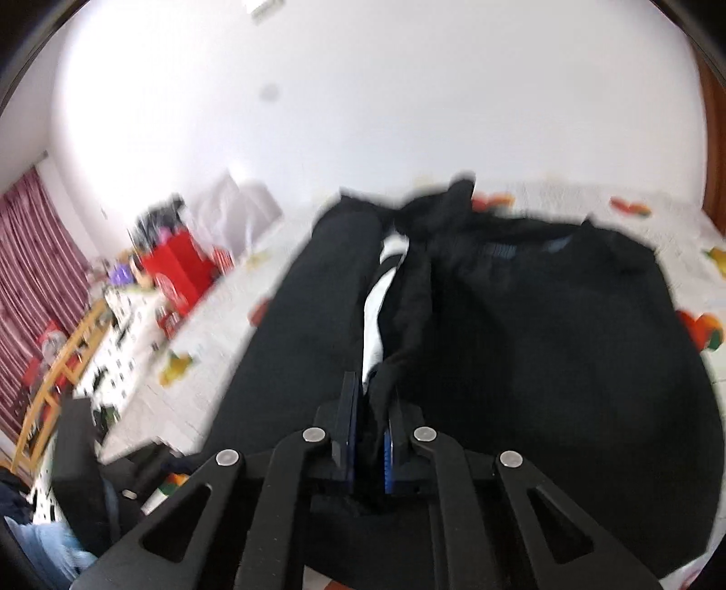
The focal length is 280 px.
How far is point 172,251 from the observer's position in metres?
0.635

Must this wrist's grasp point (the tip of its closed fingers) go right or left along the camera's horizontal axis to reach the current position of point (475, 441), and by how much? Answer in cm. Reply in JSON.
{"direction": "right", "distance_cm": 5.8}

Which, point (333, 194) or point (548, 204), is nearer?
point (548, 204)

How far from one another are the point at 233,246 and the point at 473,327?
2.198 ft

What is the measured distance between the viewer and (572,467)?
0.332 ft

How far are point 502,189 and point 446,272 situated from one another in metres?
0.266

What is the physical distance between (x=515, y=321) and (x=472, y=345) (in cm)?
3.9

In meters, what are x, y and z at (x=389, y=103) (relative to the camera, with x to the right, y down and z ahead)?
(0.038, -0.352, 0.388)

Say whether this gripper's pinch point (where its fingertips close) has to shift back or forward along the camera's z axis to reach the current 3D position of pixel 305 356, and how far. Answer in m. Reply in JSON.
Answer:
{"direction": "forward", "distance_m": 0.055}

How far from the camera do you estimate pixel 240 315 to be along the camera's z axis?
0.351 metres

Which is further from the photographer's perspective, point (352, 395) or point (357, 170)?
point (357, 170)

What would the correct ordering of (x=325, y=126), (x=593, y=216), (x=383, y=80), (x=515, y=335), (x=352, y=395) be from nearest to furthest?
1. (x=352, y=395)
2. (x=515, y=335)
3. (x=593, y=216)
4. (x=383, y=80)
5. (x=325, y=126)

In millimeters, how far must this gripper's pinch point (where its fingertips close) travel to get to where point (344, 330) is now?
64

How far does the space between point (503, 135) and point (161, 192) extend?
108.5cm

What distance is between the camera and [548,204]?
0.321 meters

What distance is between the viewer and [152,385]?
303mm

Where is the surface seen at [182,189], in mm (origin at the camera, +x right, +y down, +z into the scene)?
(-611, -394, 717)

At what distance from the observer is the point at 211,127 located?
51.8 centimetres

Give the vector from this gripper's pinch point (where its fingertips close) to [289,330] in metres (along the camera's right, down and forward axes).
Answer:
(-0.059, -0.020, 0.076)

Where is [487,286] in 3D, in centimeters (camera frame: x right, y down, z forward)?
(9.5, -1.7, 20.7)

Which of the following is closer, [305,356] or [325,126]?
[305,356]

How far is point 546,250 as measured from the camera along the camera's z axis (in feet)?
0.699

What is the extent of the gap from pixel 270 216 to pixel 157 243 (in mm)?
352

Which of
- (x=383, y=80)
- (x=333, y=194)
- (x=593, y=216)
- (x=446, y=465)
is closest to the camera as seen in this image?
(x=446, y=465)

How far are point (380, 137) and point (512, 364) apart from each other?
453 millimetres

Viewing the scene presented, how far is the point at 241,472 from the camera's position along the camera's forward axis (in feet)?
0.206

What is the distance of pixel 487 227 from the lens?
24.8cm
